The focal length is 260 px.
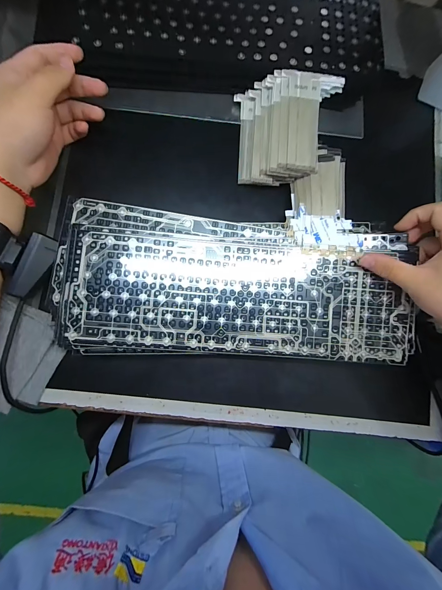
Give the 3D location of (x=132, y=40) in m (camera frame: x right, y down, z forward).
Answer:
(-0.102, -0.294, 0.300)

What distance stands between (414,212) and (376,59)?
21.7 cm

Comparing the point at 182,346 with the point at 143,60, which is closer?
the point at 182,346

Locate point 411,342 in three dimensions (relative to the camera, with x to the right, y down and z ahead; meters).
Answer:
(0.212, 0.053, 0.289)

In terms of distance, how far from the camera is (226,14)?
1.029 feet

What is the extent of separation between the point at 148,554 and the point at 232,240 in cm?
28.1

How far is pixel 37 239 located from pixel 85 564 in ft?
0.890

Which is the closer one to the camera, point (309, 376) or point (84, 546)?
point (84, 546)

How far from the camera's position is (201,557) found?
169 millimetres

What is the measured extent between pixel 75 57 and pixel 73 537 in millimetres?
430

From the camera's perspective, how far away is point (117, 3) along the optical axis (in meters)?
0.304

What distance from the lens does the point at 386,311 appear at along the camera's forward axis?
28.8cm

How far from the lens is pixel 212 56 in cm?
30.8

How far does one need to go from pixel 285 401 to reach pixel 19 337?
305mm

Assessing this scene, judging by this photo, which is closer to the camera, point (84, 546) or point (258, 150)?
point (84, 546)

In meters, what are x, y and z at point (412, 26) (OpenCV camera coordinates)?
(0.287, -0.401, 0.387)

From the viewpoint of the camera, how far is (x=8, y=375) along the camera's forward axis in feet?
0.896

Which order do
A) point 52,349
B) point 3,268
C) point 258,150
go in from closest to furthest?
point 3,268 → point 52,349 → point 258,150

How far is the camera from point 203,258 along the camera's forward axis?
0.284m

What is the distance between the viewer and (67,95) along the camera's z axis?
0.934 ft

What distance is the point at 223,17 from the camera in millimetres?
313

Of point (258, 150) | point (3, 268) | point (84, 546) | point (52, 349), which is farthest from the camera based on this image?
point (258, 150)

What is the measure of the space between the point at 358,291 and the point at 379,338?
0.057 meters
